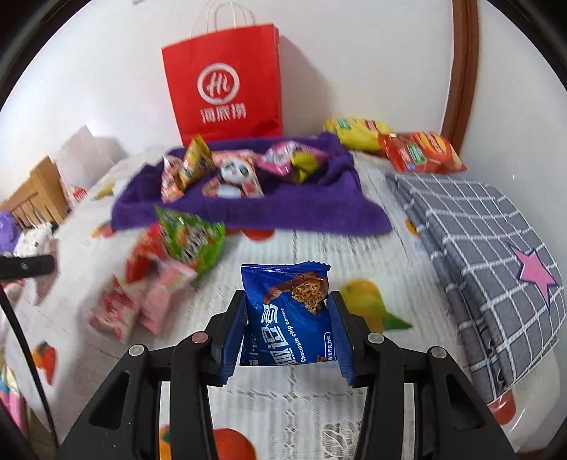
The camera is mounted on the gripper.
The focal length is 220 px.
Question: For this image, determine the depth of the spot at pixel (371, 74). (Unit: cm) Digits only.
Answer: 38.2

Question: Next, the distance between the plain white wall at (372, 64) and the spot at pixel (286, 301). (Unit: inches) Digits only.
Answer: 21.8

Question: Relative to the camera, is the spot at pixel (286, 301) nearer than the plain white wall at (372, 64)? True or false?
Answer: true

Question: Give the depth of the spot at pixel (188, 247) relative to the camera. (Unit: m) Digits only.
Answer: 0.201

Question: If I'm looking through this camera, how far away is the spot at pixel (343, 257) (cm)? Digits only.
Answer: 21.3

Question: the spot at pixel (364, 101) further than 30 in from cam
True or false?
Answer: false

